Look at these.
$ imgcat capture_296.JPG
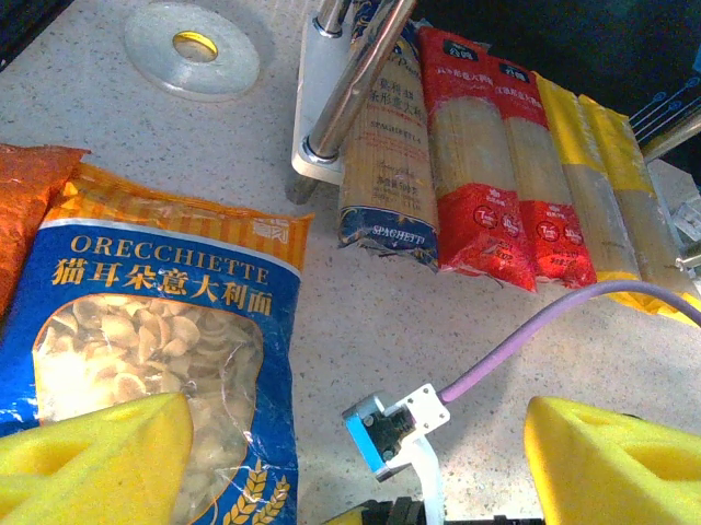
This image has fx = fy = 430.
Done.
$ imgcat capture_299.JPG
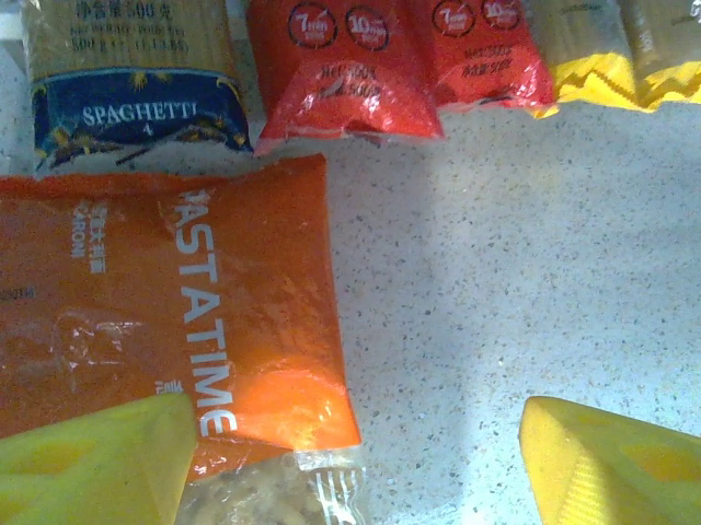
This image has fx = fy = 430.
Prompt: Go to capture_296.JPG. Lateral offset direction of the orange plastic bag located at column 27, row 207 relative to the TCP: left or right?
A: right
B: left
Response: B: left

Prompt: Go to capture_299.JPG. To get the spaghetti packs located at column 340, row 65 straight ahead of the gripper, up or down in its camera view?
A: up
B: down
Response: A: up

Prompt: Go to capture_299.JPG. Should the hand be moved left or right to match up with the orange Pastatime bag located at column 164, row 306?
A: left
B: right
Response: A: left

